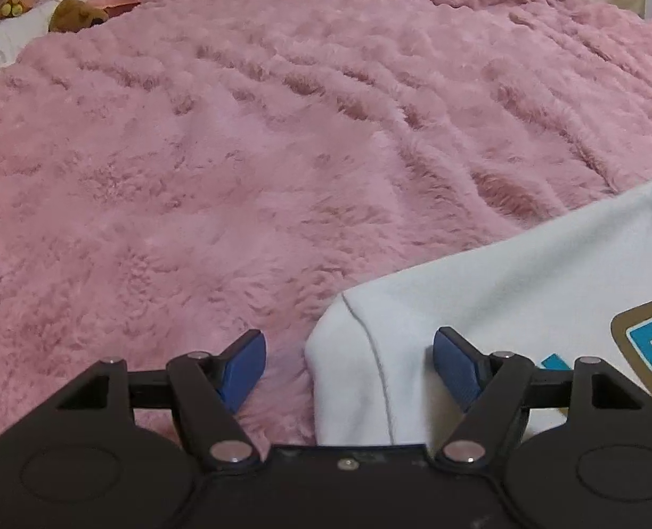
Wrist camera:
**Question:** What's the camera depth reading for the spot at pixel 268,187? Measure in centimetres. Round it.
**Answer:** 26 centimetres

**Question:** Could you estimate how far the spot at pixel 34,365 is from the camera? Measure in centimetres. Round it.
**Answer:** 16 centimetres

**Question:** i need the depth for the spot at pixel 117,250
Measure in centimetres. Round it.
**Answer:** 22 centimetres

**Question:** Estimate how far from the lens the spot at pixel 343,34 is. Measure in centimetres. Round it.
**Answer:** 55 centimetres

**Question:** depth check: the spot at pixel 220,47 beyond the spot at pixel 412,457?
**Answer:** yes

**Question:** How far away from the viewer does the spot at pixel 542,493 sit? Measure in centimetres. Round it.
**Answer:** 4 centimetres

**Question:** need distance the spot at pixel 117,250 to the spot at pixel 268,187
Measure in centimetres. Round it.
**Answer:** 11 centimetres

